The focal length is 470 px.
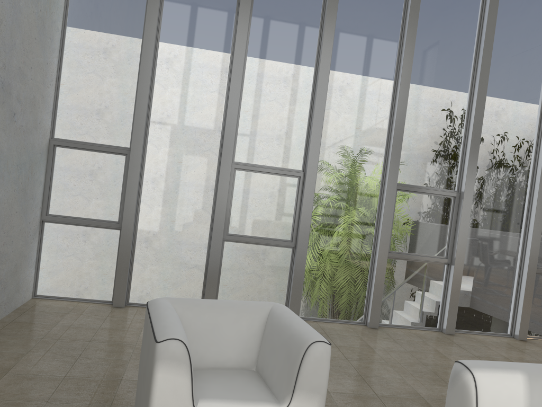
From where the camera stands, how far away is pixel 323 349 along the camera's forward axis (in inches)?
85.7

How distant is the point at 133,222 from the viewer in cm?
477

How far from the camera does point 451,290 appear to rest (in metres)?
5.31

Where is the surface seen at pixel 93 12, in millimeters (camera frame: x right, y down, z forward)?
(-1786, -1925, 4735)

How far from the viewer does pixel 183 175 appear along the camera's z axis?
16.2 ft

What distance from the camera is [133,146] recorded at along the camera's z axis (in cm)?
474

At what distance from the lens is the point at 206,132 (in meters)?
4.95

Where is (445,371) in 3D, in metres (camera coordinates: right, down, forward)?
(1.51, 1.45, 4.07)

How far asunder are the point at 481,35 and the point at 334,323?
11.9 ft

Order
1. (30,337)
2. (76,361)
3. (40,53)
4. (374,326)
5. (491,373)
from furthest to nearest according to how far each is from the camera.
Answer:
(374,326), (40,53), (30,337), (76,361), (491,373)

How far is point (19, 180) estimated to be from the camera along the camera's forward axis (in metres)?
4.04

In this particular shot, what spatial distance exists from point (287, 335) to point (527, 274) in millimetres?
4233

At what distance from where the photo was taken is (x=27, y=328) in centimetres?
385

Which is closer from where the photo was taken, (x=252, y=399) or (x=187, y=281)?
(x=252, y=399)

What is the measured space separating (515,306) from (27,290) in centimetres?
537

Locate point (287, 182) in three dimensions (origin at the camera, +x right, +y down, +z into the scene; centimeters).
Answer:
(18, -23, 510)

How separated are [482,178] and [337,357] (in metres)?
2.83

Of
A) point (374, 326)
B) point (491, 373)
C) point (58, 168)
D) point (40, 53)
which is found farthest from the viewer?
point (374, 326)

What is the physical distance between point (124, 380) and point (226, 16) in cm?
366

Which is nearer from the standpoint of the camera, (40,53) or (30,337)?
(30,337)

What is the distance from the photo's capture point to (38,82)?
13.8 feet

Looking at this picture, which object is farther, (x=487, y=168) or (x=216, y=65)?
(x=487, y=168)

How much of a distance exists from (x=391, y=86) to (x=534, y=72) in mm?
1752
